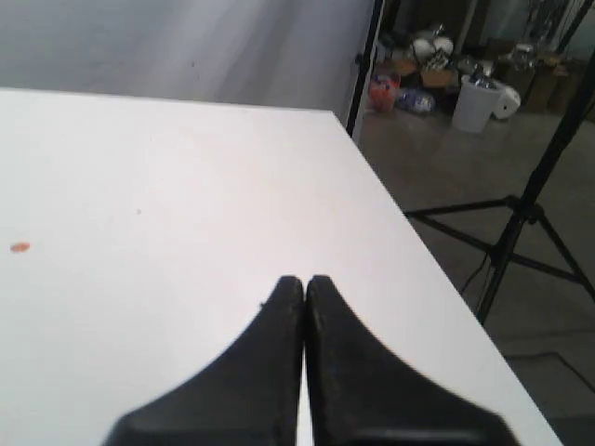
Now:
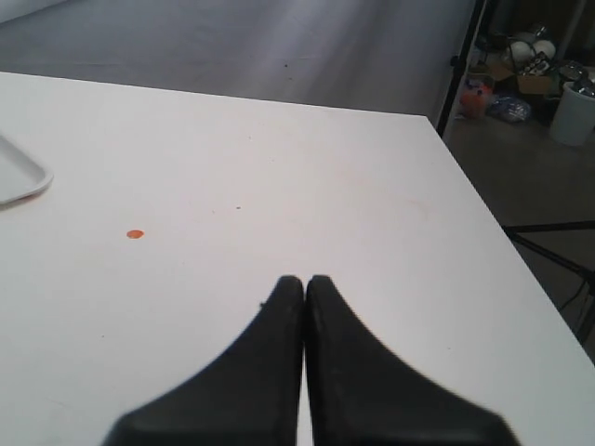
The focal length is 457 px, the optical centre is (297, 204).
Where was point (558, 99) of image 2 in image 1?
[458, 91]
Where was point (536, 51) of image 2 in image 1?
[436, 48]
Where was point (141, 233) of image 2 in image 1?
[27, 246]
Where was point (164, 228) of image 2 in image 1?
[55, 241]
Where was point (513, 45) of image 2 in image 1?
[415, 42]
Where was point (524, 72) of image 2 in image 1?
[427, 67]
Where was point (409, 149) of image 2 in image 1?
[316, 144]
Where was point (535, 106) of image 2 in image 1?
[438, 98]
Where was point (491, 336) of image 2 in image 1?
[394, 319]
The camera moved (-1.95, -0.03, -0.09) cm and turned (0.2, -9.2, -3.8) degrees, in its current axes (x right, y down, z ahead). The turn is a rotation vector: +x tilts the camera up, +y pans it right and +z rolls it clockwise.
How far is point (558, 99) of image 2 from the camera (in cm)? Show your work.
Match in image 1: (458, 91)
Lens distortion: small
Corrected for the turn = (458, 91) rotated by (-0.2, 9.2, 3.8) degrees = (554, 98)
Shift in x = 554 - 558 = -4 px, too small to triangulate
Depth ~ 286.3 cm
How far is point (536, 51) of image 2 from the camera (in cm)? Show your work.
Match in image 1: (436, 48)
Lens distortion: small
Corrected for the turn = (436, 48) rotated by (-0.2, 9.2, 3.8) degrees = (532, 52)
Shift in x = 532 - 536 = -4 px, too small to triangulate
Depth ~ 306.2 cm
